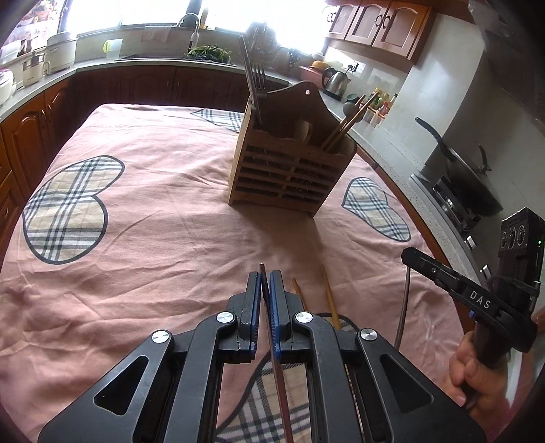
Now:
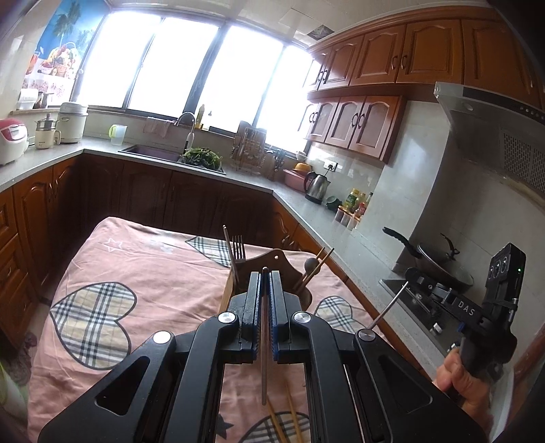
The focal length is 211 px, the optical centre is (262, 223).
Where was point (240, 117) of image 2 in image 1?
[249, 20]
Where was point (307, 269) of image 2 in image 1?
[346, 114]
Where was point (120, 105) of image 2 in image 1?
[113, 25]
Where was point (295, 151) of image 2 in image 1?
[311, 50]
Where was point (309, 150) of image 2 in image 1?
[326, 51]
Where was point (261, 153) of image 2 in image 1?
[273, 48]
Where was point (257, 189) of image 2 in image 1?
[271, 80]
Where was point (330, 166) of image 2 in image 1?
[350, 66]
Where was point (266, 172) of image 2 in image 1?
[280, 67]
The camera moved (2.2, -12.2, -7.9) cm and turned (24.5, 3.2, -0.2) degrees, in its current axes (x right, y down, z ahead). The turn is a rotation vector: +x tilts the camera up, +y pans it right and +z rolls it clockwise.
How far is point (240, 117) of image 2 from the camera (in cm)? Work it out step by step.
In image 1: (249, 20)
Lens distortion: too large to triangulate
Depth by eye: about 186.6 cm
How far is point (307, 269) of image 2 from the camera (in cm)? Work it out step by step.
In image 1: (346, 114)
Lens distortion: too large to triangulate
Depth by eye: about 38.7 cm
